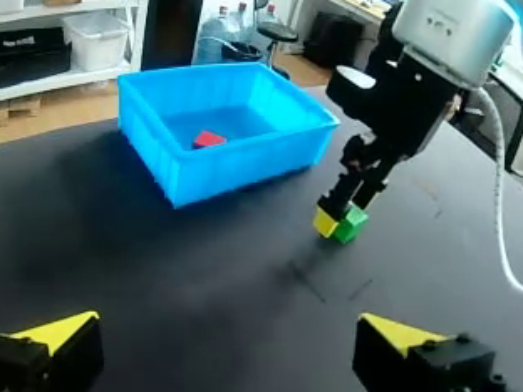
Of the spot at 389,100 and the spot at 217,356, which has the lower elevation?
spot at 217,356

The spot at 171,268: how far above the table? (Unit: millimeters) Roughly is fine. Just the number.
0

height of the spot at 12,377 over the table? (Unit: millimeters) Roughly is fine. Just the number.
170

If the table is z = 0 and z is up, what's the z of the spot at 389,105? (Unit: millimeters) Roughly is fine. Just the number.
155

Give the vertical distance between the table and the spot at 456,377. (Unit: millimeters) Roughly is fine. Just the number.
191

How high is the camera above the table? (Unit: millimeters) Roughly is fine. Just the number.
249

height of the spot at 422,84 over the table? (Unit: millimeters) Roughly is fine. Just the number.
186

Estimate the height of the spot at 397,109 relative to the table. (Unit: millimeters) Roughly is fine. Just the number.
156

